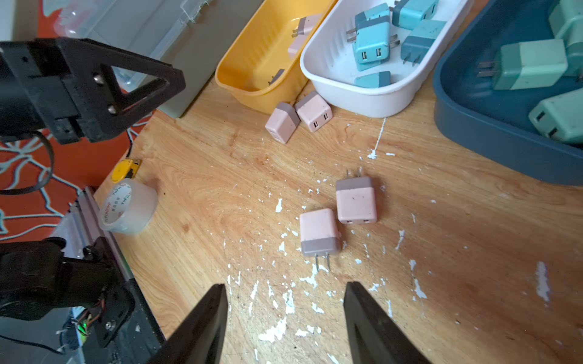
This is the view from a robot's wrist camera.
For alignment with the tape roll at pixel column 126, row 213, the direction of travel is left.
In the wrist camera image, the vertical offset of the dark blue plastic tray at pixel column 480, row 115 from the gripper's pointing line is 5 cm up.
Projected onto the approach axis, the distance from the fingertips to the dark blue plastic tray at pixel column 480, row 115 comes to 12 cm.
The remaining forward travel before the fingers are even with the white plastic tray at pixel column 326, row 61 is 32 cm.
Measured along the approach axis, the fingertips are short of the tape roll at pixel column 126, row 213 by 23 cm.
